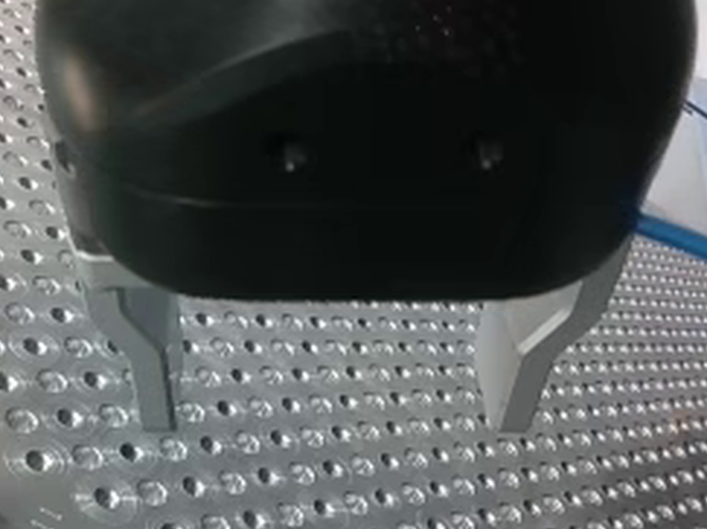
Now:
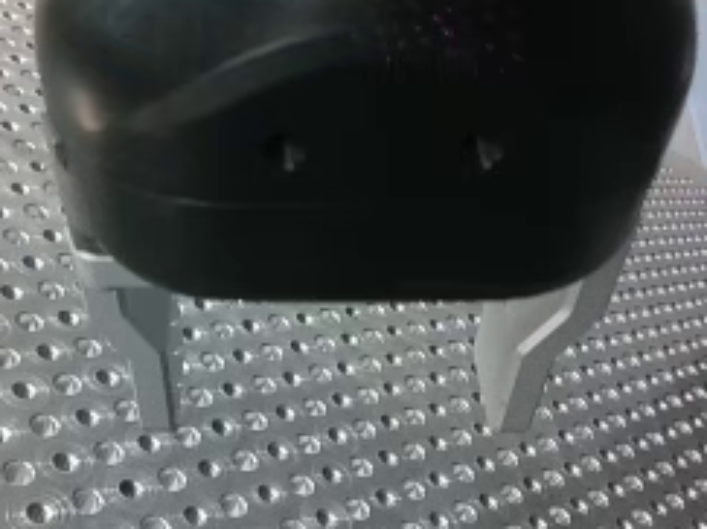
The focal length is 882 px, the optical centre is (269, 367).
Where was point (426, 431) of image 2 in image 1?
[429, 442]
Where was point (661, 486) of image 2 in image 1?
[660, 528]
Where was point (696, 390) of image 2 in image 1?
[700, 444]
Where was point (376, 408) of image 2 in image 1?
[382, 414]
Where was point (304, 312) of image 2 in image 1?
[316, 316]
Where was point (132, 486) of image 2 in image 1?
[132, 450]
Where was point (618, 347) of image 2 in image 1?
[624, 393]
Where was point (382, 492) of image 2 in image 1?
[381, 492]
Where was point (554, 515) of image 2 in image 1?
out of view
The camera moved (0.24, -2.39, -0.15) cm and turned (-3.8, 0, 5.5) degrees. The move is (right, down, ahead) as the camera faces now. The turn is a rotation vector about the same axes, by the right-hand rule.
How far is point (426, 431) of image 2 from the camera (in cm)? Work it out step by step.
In image 1: (429, 442)
Lens distortion: small
Corrected for the turn = (429, 442) rotated by (3.8, 0, -5.5) degrees = (432, 368)
Parallax in y = 368 - 431 = -63 px
Pixels from centre = 368 - 367 = 1 px
Depth = (focal length × move down - pixels from centre × move ahead) / parallax = (882 × (-2.39) - 1 × (-0.15)) / (-63) = (-2107.98 - (-0.15)) / (-63) = -2107.83 / (-63) = 33.5 cm
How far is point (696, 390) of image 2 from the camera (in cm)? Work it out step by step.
In image 1: (700, 444)
Lens distortion: small
Corrected for the turn = (700, 444) rotated by (3.8, 0, -5.5) degrees = (702, 344)
Parallax in y = 344 - 390 = -46 px
Pixels from centre = 344 - 367 = -23 px
Depth = (focal length × move down - pixels from centre × move ahead) / parallax = (882 × (-2.39) - (-23) × (-0.15)) / (-46) = (-2107.98 - 3.45) / (-46) = -2111.43 / (-46) = 45.9 cm
